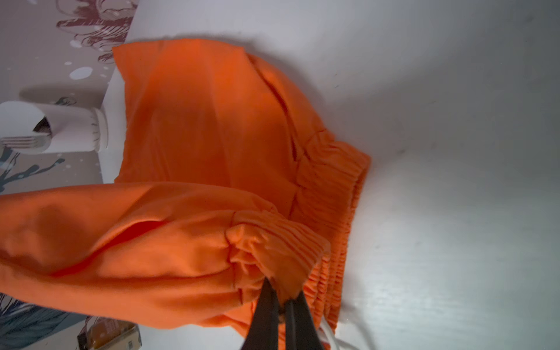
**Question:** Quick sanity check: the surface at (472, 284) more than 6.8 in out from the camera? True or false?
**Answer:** false

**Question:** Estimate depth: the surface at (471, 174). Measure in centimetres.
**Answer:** Around 10.7 cm.

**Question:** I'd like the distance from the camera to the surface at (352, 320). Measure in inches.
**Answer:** Its depth is about 6.1 in.

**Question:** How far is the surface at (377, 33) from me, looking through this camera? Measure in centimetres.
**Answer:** Somewhere near 12.9 cm.

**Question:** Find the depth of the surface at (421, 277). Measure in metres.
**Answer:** About 0.124 m from the camera.

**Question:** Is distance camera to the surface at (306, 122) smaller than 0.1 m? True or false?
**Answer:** false

